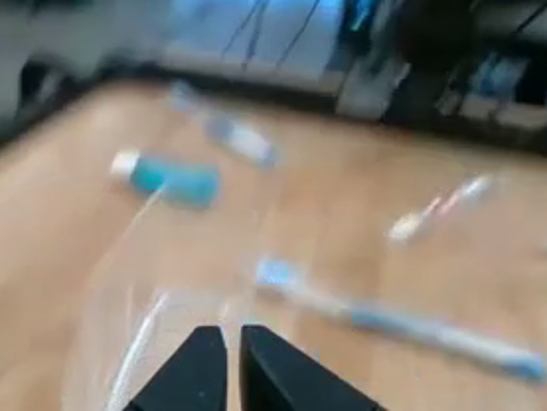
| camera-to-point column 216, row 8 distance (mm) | 5239 |
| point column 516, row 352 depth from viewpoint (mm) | 409 |
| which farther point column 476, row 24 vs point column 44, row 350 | point column 476, row 24 |
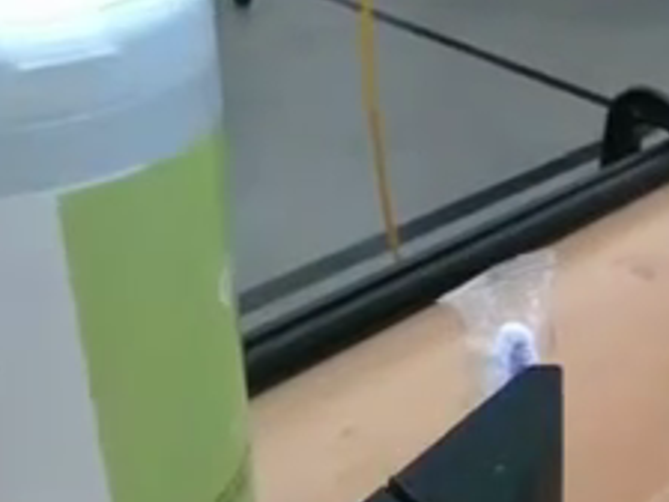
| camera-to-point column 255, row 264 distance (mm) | 2248 |
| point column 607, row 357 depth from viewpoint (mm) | 448 |
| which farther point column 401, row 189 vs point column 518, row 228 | point column 401, row 189 |
